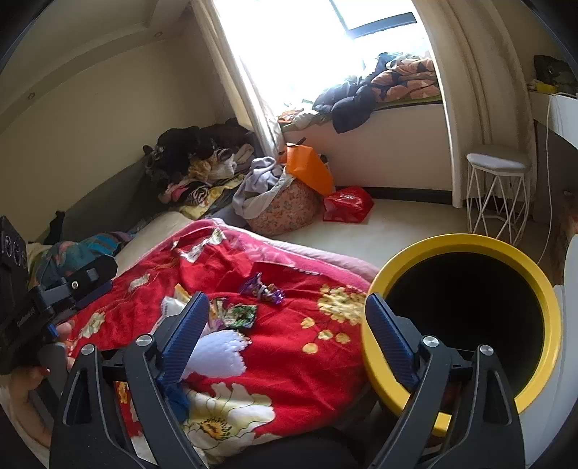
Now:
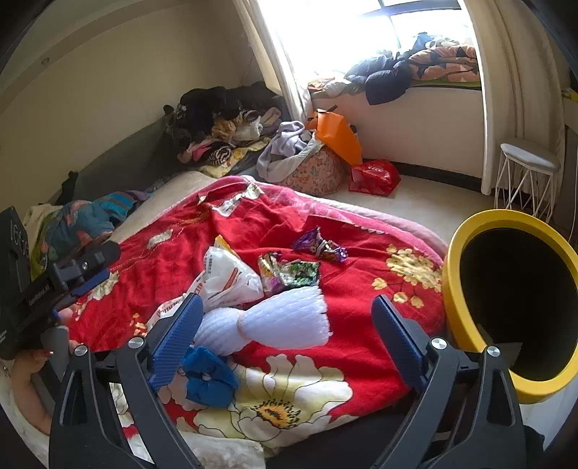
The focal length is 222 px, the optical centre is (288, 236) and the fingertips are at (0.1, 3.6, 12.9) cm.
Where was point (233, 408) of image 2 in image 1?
[186, 423]
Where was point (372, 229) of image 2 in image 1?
[309, 270]
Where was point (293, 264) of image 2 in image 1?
[236, 307]
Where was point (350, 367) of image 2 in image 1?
[275, 395]
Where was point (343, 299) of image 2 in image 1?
[273, 338]
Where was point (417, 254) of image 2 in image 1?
[350, 291]
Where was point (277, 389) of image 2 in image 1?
[216, 409]
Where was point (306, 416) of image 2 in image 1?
[235, 431]
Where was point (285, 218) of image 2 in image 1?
[236, 264]
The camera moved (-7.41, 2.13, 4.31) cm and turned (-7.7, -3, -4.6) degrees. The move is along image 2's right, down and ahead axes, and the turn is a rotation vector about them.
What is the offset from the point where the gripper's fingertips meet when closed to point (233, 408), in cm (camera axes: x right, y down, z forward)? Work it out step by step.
In image 1: (186, 423)
Lens distortion: too large to triangulate
Depth by eye ≈ 15.8 cm
Right of the camera ≈ -5.2 cm
Down from the camera ≈ 16.3 cm
From the fingertips = (right, down, depth) - fingertips = (-5.2, 16.3, 15.8) - (0.1, 3.6, 12.9) = (-5.3, 12.7, 2.9) cm
Between the fingers? no
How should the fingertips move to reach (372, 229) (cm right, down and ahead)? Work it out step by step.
In image 1: (309, 270)
Lens distortion: too large to triangulate
Depth by eye ≈ 30.8 cm
Right of the camera ≈ 12.3 cm
Down from the camera ≈ -1.1 cm
From the fingertips = (right, down, depth) - fingertips = (12.3, -1.1, 30.8) - (0.1, 3.6, 12.9) = (12.2, -4.7, 17.9) cm
Between the fingers? no
